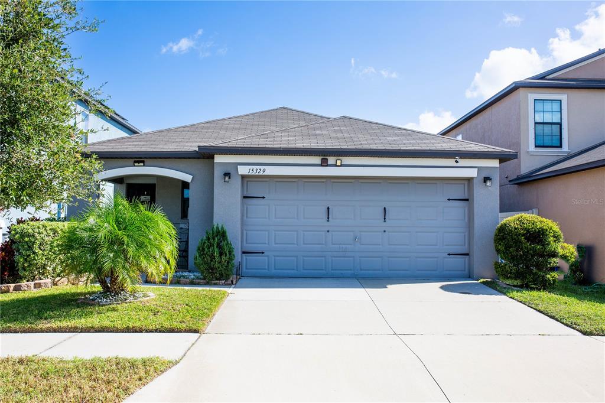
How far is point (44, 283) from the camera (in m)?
7.621
